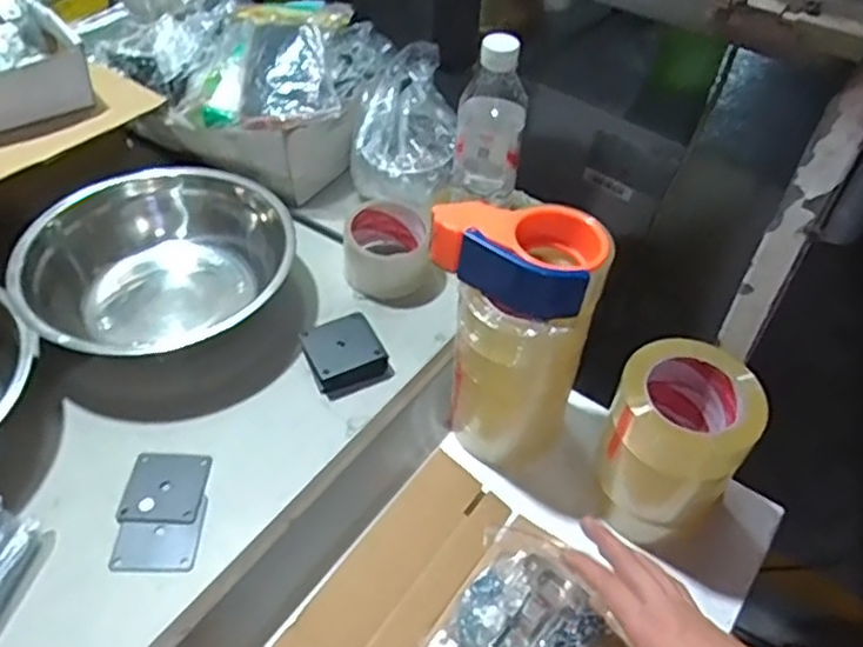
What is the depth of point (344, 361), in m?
0.66
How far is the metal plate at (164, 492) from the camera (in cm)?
58.7
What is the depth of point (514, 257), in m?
0.57
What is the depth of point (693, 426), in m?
0.58
